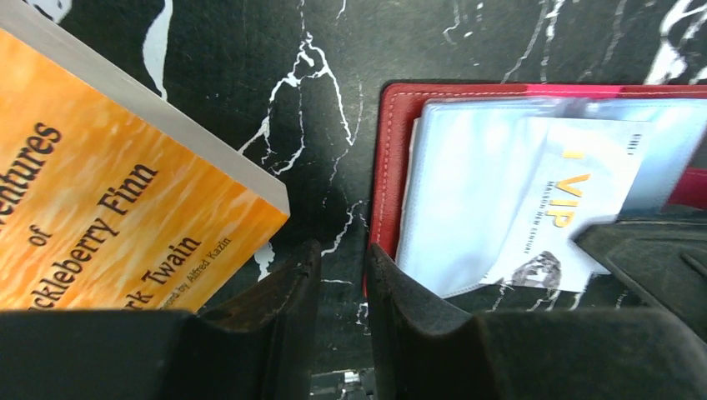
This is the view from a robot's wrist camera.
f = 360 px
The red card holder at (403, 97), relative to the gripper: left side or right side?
I'd say right.

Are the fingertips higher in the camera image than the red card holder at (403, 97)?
No.

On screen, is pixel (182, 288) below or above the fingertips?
In the photo, pixel (182, 288) is below the fingertips.

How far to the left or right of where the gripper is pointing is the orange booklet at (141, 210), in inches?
About 2.4 in to the left, I think.

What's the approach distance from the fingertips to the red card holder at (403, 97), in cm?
Still 3.1 cm.

